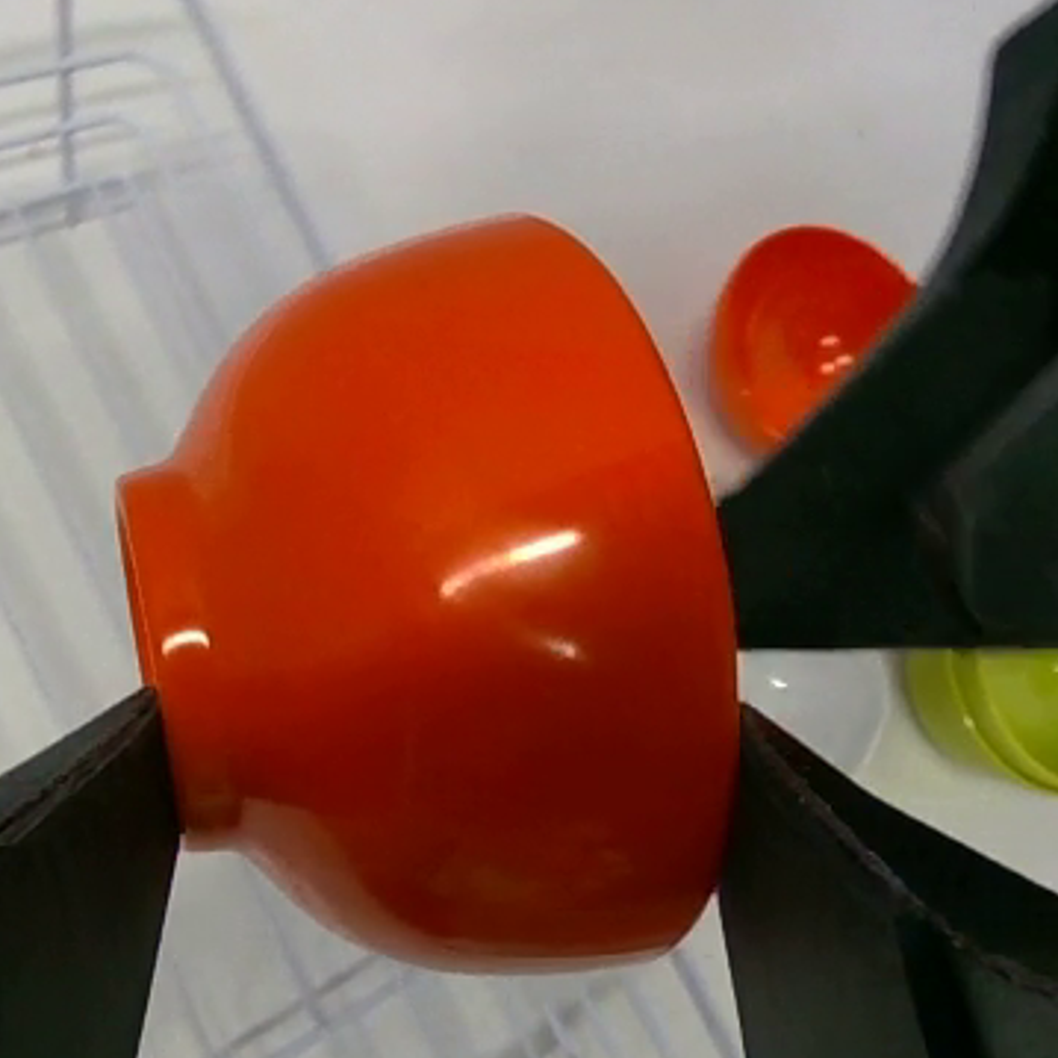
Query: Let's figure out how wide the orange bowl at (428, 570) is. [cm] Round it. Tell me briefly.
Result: Best guess: 7 centimeters.
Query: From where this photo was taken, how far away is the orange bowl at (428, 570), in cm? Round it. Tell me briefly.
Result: Approximately 12 centimeters.
